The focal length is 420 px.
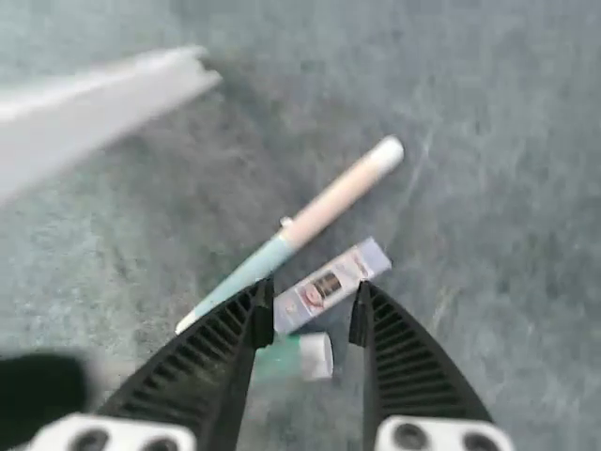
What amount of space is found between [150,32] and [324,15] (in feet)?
0.349

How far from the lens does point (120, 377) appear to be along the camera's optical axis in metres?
0.229

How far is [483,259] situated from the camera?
0.624ft

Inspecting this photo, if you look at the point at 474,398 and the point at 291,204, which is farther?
the point at 291,204

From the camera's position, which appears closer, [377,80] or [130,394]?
[130,394]

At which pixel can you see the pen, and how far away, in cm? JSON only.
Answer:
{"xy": [318, 211], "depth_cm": 20.2}

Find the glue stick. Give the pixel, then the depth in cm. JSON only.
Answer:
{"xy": [334, 282], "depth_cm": 19.3}

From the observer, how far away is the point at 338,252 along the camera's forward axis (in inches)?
8.13

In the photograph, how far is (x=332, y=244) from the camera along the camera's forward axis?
208mm

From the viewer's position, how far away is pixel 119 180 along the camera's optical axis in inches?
9.62

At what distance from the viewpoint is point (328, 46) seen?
224 mm

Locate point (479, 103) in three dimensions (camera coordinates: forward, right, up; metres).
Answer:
(0.201, 0.080, 0.058)

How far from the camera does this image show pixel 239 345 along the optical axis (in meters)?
0.106

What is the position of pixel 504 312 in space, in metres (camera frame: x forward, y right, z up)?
(0.185, 0.085, -0.038)

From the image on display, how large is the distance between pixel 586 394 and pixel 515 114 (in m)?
0.124

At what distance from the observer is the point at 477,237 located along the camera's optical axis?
192 millimetres

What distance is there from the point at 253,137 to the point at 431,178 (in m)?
0.095

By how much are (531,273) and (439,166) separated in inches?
2.44
